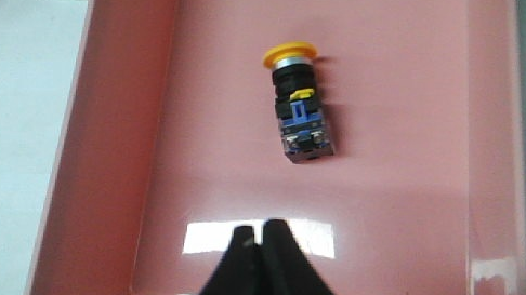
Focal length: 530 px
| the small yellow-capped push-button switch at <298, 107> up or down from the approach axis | Down. |
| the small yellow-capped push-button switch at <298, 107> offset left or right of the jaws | Right: 22 millimetres. |
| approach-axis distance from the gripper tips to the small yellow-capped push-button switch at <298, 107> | 201 millimetres. |
